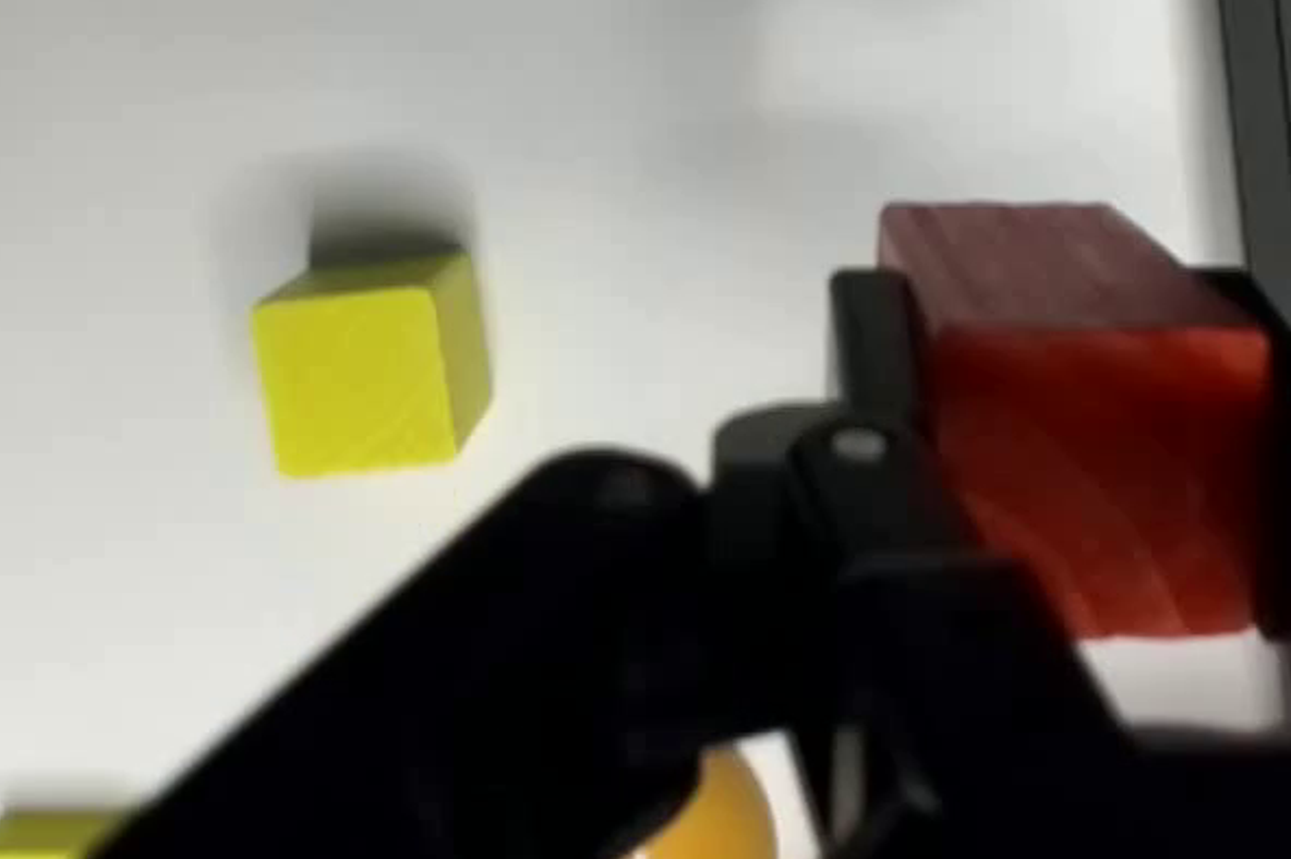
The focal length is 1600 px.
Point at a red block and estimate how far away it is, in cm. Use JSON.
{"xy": [1095, 358], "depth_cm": 14.0}
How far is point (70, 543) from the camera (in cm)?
29.1
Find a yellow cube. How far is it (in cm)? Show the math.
Position in the image: (369, 330)
Edge pixels: (360, 268), (387, 466)
Size in pixels = sqrt((387 - 360)**2 + (466 - 268)**2) = 200 px
Real size ~ 3.2 cm
Depth = focal length * real size / size in pixels = 1600 * 3.2 / 200 = 25.6 cm
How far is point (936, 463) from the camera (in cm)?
12.8
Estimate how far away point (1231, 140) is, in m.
0.27
